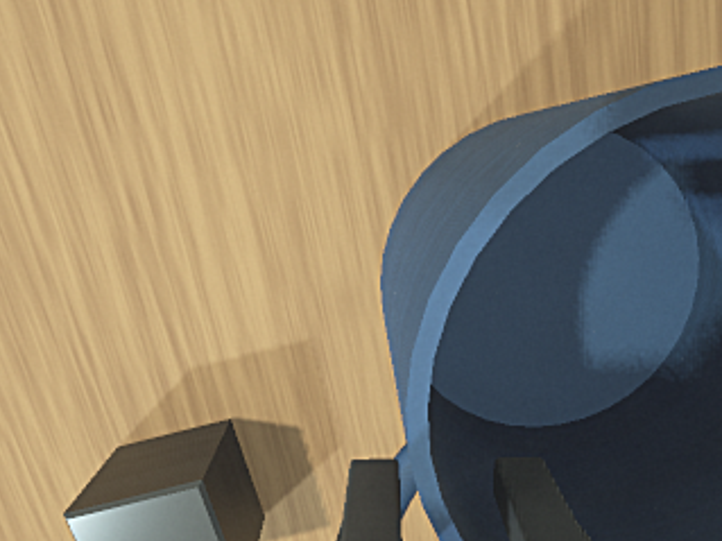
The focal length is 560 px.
Prompt: Distance of the point at [286, 494] from the lens in mm? Answer in a sentence.
Response: Its depth is about 165 mm.

Prompt: What is the depth value of the block at [170, 524] in mm? Tell me briefly.
Response: Somewhere near 129 mm.

Prompt: Looking at this photo, what's the depth of the point at [336, 150] in mm? Tell me briefly.
Response: Depth: 146 mm.

Prompt: Where along the depth axis is the point at [614, 39], counting from the camera in mm? Answer in a sentence.
Response: The depth is 141 mm.

Prompt: Say whether the point at [39, 37] is located less than 300 mm from the camera that shot this.
Response: yep

Prompt: Estimate the camera's range to the mug at [707, 342]. Report lengths in mm. Answer in a sentence.
Response: The mug at [707, 342] sits about 141 mm away.

